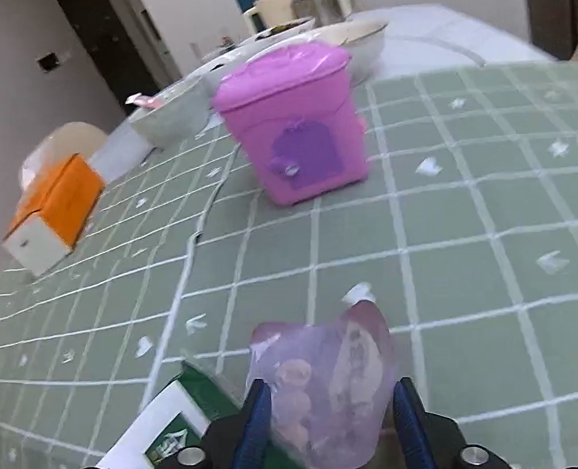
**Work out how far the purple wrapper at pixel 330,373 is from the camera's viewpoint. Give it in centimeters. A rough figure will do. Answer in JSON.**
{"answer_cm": 12}

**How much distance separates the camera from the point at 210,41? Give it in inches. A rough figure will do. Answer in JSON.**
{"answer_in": 64}

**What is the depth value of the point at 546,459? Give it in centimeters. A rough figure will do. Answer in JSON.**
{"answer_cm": 8}

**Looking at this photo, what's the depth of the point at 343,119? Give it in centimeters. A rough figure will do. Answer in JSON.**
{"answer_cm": 20}

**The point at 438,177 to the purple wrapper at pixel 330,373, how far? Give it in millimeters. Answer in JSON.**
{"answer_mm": 148}

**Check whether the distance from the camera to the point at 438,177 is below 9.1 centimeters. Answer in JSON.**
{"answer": false}

